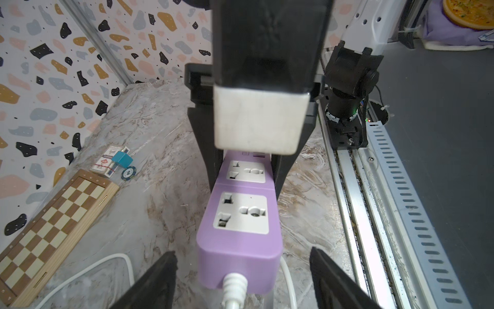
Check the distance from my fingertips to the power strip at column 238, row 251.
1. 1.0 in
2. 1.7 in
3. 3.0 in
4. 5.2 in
1.
